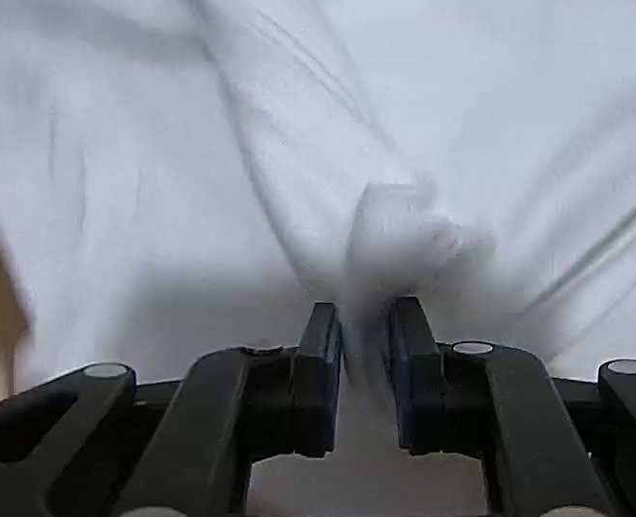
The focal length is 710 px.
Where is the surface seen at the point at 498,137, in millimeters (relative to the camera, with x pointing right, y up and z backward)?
(56, 37, -217)

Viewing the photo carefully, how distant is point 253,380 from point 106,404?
0.074 feet

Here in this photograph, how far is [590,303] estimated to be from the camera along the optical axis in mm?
180

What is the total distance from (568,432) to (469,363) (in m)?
0.027

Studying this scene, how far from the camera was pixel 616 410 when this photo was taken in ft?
0.277

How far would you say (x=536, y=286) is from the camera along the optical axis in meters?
0.188

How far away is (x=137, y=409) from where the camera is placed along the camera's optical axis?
92mm

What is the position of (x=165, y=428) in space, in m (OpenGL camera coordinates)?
(-0.018, -0.020, -0.082)

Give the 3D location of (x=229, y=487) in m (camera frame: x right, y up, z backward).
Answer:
(-0.009, -0.024, -0.072)

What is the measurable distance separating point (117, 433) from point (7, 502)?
0.97 inches

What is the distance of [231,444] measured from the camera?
79 mm

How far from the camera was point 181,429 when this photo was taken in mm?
81

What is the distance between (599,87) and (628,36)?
3.0cm

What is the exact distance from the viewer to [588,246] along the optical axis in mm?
189

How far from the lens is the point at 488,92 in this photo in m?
0.225

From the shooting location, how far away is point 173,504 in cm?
6.5
